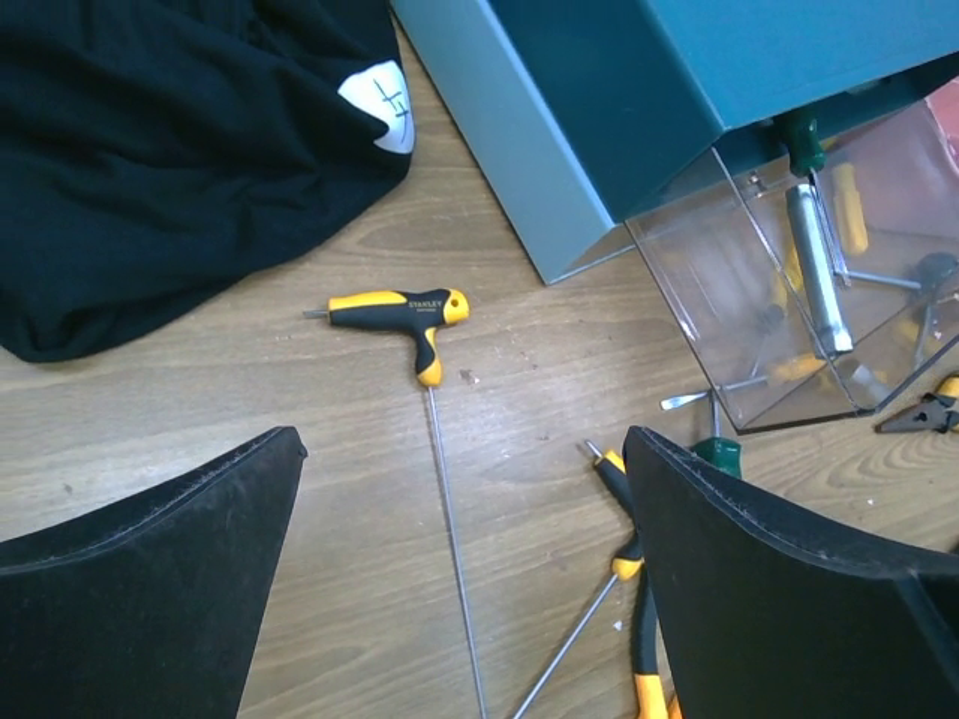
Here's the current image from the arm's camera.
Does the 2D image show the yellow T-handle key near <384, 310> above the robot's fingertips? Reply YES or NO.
YES.
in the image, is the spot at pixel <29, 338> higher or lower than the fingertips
Higher.
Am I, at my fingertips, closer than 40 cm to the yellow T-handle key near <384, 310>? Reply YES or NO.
YES.
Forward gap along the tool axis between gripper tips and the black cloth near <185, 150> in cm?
17.3
